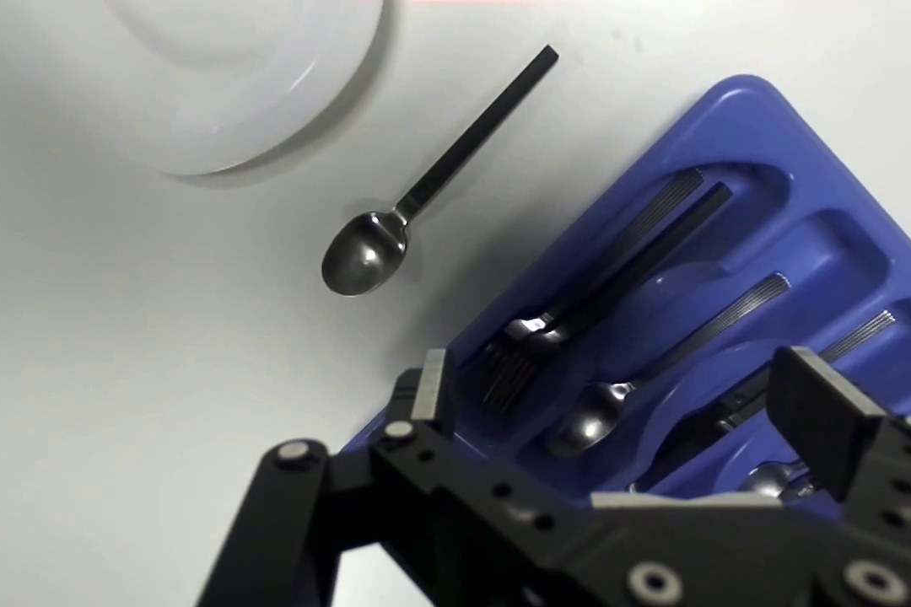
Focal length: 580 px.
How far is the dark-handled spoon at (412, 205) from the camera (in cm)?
34.2
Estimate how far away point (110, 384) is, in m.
0.44
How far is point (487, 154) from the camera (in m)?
0.34
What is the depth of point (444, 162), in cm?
33.4
